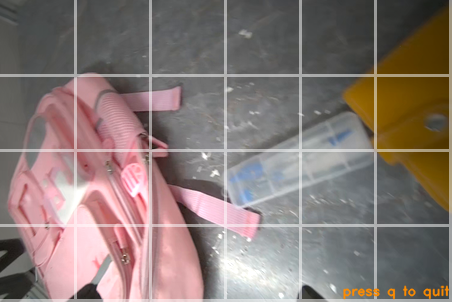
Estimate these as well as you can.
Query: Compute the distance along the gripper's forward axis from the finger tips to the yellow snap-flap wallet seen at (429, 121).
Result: approximately 7.3 centimetres
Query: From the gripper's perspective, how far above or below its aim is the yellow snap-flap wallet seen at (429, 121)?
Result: 5.8 centimetres up
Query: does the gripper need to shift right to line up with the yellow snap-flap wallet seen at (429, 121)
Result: yes
